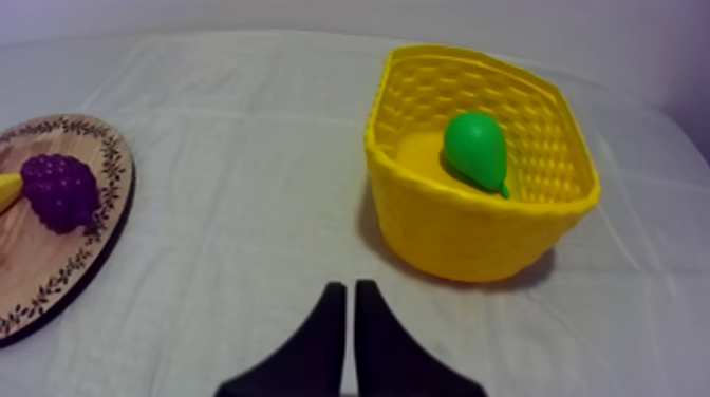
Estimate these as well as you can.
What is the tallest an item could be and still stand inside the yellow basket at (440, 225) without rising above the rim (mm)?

99

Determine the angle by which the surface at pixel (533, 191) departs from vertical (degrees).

14

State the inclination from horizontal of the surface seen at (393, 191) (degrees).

78

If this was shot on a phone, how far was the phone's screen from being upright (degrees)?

46

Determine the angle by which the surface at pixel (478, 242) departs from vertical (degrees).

7

